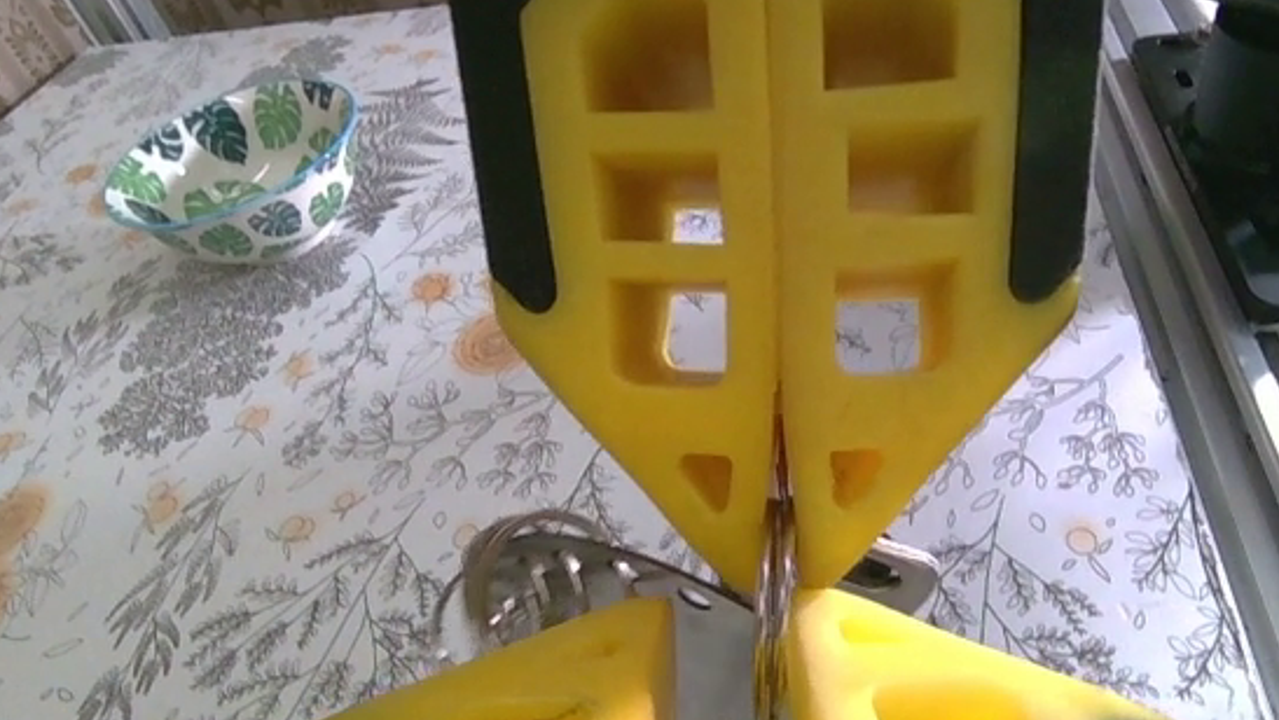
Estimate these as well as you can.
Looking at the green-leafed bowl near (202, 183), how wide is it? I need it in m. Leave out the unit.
0.12
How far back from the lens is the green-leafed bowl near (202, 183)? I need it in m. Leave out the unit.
0.47
